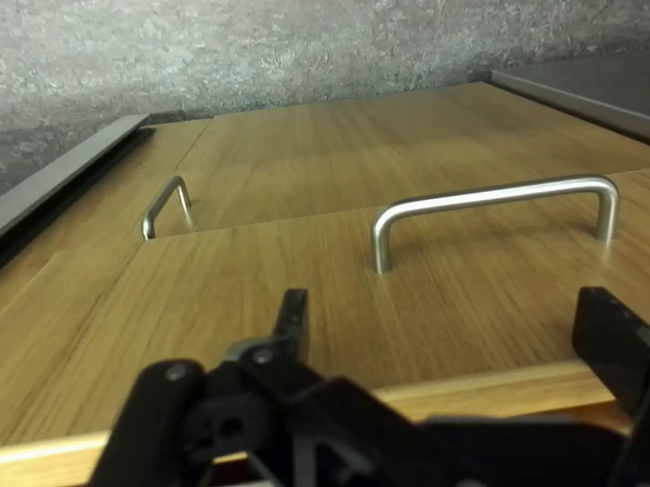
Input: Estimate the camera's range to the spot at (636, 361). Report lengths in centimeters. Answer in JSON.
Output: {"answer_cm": 12.4}
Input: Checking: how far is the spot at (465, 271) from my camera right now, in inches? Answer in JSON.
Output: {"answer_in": 8.4}
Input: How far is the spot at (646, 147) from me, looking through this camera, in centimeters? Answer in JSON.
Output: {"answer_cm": 41.9}
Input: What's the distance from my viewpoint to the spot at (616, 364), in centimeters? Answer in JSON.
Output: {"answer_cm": 13.3}
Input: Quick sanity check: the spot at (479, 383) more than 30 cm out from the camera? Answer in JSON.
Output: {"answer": false}
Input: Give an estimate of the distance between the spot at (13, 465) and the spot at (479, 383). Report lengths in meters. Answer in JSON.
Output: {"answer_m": 0.147}
